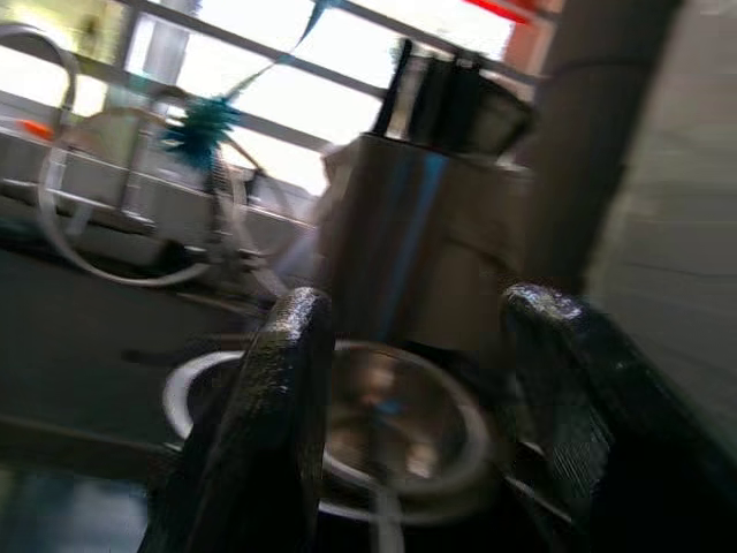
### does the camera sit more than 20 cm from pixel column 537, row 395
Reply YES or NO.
NO.

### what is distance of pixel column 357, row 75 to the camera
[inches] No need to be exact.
Approximately 27 in.

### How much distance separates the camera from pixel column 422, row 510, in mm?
Approximately 211 mm.

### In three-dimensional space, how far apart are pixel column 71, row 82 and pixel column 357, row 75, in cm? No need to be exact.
Approximately 38 cm.

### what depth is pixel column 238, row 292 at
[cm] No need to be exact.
Approximately 64 cm.

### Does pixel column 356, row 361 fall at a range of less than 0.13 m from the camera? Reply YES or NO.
NO.

